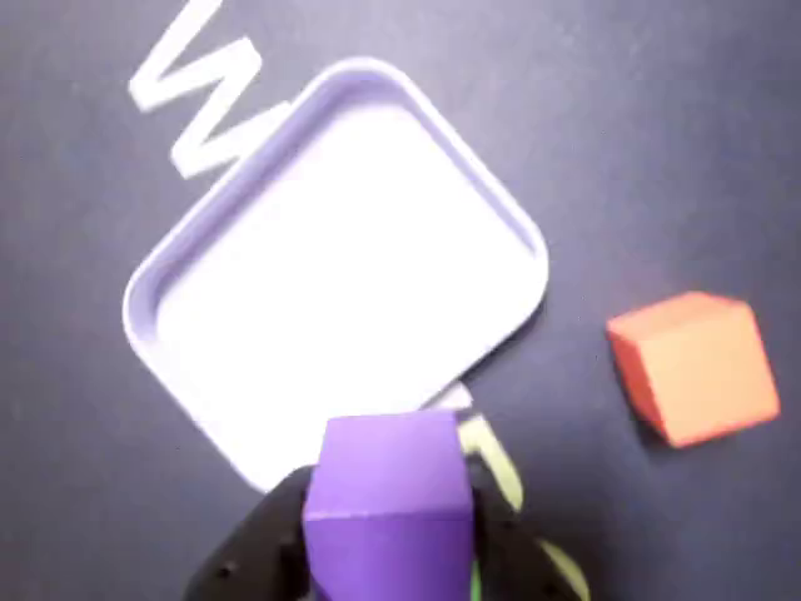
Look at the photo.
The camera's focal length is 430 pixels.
the tray breadth ... 114 mm
the tray observed depth ... 142 mm
